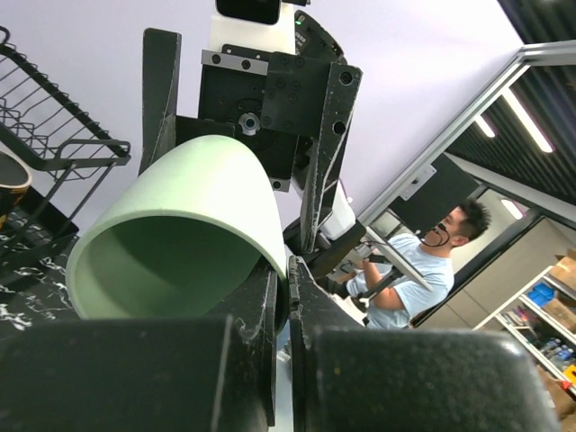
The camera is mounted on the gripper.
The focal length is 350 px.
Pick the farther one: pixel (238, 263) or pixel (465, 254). pixel (465, 254)
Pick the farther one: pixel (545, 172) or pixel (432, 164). pixel (545, 172)
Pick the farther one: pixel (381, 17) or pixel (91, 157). pixel (381, 17)
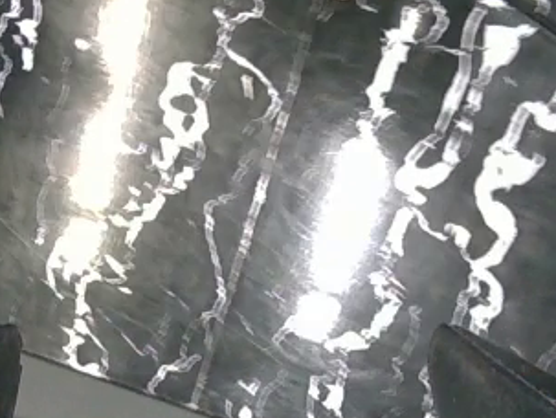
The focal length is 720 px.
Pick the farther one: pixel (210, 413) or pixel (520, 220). pixel (210, 413)
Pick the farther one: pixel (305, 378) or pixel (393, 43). pixel (305, 378)
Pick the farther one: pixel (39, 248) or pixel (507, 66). pixel (39, 248)
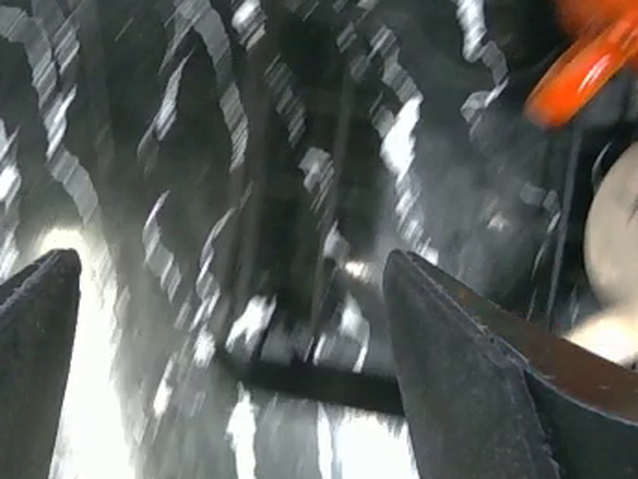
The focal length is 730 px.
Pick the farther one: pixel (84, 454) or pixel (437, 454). pixel (84, 454)
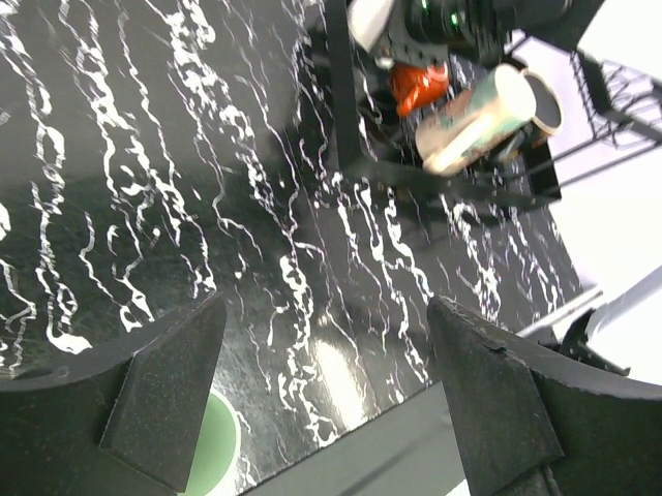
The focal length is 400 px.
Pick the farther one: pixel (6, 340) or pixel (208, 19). pixel (208, 19)
